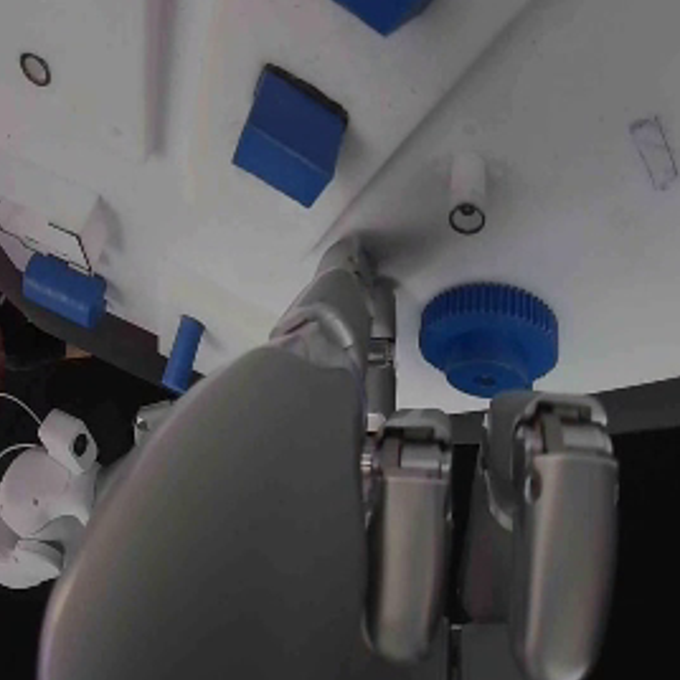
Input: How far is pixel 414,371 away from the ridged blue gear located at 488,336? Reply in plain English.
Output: I get 8.7 centimetres.
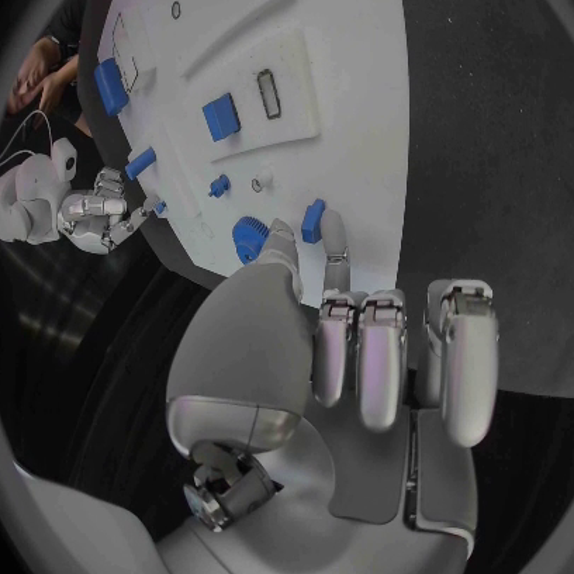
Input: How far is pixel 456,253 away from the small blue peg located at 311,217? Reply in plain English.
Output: I get 10.7 centimetres.
